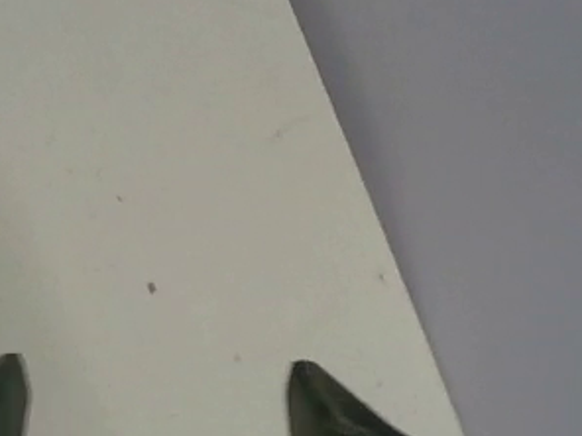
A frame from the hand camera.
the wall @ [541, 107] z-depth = 51.3 cm.
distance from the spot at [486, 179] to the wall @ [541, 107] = 6.2 cm.
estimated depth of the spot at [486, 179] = 55.0 cm.
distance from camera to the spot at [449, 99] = 55.2 cm.
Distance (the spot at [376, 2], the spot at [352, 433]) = 49.8 cm.
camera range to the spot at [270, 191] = 53.3 cm.
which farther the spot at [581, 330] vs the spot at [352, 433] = The spot at [581, 330].
